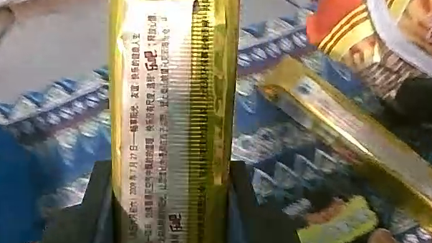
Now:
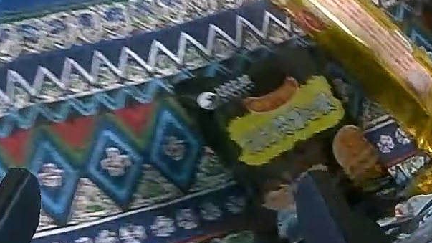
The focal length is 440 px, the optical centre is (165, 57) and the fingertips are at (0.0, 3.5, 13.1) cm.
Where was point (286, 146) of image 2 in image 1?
out of view
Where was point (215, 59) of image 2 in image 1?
[281, 187]
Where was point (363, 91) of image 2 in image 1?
[392, 203]
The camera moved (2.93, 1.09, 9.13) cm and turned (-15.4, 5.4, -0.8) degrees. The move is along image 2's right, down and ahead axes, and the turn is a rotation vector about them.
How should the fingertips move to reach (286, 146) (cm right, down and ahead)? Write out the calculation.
In image 1: out of view, so can't triangulate
Depth by eye ≈ 21.6 cm
Right of the camera ≈ 6.2 cm
Down from the camera ≈ 4.5 cm
Offset = (right, down, depth) − fingertips = (6.2, 4.5, 21.6) − (0.0, 3.5, 13.1) = (6.2, 1.0, 8.5) cm
Between the fingers? no
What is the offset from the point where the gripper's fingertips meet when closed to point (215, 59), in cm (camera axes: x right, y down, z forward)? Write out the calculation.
In image 1: (281, 187)
Lens distortion: too large to triangulate
Depth by eye ≈ 26.1 cm
Right of the camera = (x − centre x) × depth ÷ focal length = (215 − 165) × 26.1 ÷ 440 = 3.0 cm
Down from the camera = (y − centre y) × depth ÷ focal length = (59 − 57) × 26.1 ÷ 440 = 0.1 cm
Offset = (right, down, depth) − fingertips = (3.0, 0.1, 26.1) − (0.0, 3.5, 13.1) = (3.0, -3.4, 13.0) cm
Between the fingers? no
